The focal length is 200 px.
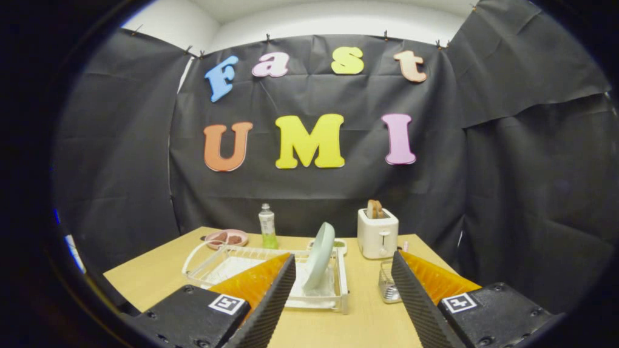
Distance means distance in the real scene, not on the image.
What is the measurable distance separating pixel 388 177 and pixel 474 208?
1.711 feet

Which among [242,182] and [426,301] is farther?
[242,182]

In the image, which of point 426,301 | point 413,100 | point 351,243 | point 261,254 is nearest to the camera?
point 426,301

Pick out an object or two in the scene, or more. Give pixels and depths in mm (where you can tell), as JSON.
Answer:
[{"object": "small clear basket", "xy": [387, 284]}, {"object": "pink dish", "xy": [226, 237], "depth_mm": 799}, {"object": "wooden table", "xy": [340, 339]}, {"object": "pale green plate", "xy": [320, 257]}, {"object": "clear bottle", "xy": [267, 227]}, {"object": "white toaster", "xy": [377, 233], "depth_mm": 588}]

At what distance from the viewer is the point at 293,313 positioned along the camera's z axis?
330mm

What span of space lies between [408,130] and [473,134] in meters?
0.378

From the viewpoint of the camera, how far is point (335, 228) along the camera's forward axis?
942mm

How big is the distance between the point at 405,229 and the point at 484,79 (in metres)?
1.028

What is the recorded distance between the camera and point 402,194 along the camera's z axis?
906 millimetres

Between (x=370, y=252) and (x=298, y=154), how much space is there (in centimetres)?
61.9

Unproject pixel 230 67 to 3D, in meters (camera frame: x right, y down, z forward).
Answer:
(-0.557, -0.783, 1.009)

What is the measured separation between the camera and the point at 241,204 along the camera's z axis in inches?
39.18

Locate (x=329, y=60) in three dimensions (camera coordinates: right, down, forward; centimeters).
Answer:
(7.9, -75.8, 95.5)

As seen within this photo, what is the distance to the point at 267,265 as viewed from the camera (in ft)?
0.402

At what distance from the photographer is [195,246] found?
699 millimetres

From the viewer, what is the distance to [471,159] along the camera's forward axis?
76.8cm

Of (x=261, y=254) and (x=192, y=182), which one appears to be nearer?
(x=261, y=254)

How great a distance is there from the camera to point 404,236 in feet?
2.595
